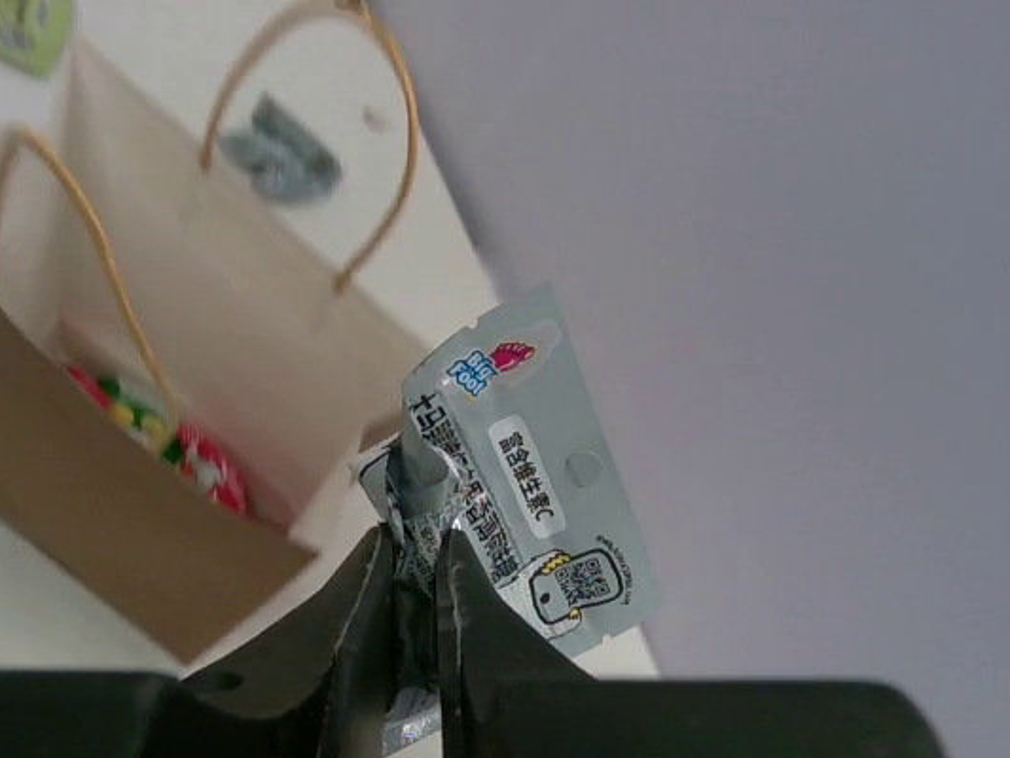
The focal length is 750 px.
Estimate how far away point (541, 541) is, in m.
0.167
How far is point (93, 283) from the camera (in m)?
0.418
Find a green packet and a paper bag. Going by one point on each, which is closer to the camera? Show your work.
Green packet: pixel (501, 455), depth ≈ 16.3 cm
Paper bag: pixel (279, 359), depth ≈ 37.8 cm
Depths: 16.3 < 37.8
Closer: green packet
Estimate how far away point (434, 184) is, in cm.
75.0
